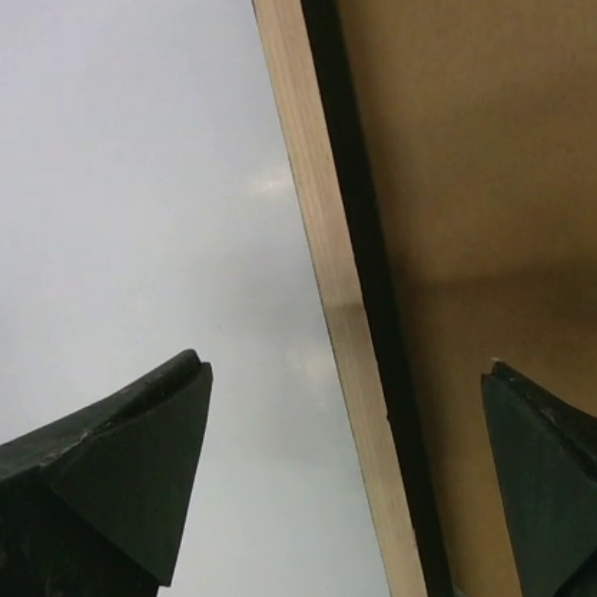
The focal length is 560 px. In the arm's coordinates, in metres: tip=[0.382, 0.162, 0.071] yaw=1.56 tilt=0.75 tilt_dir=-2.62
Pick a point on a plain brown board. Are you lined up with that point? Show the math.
Plain brown board: pixel (591, 128)
Going straight down, the gripper lands at: (411, 328)
Gap right in the image ~ 0.053 m
Gap up in the image ~ 0.064 m
Image right, in the arm's axes = (cos(yaw), sin(yaw)) = (cos(1.56), sin(1.56)) = (0.011, 1.000)
Image up, in the arm's axes = (-sin(yaw), cos(yaw)) = (-1.000, 0.011)
Move = gap right * image right + gap up * image up = 0.053 * (0.011, 1.000) + 0.064 * (-1.000, 0.011) = (-0.063, 0.054) m
Goal = tip + move = (0.382, 0.162) + (-0.063, 0.054) = (0.319, 0.216) m
Distance to move = sqrt((-0.063)**2 + 0.054**2) = 0.083 m
Lined up (within 0.02 m)? 0.083 >= 0.02, so no
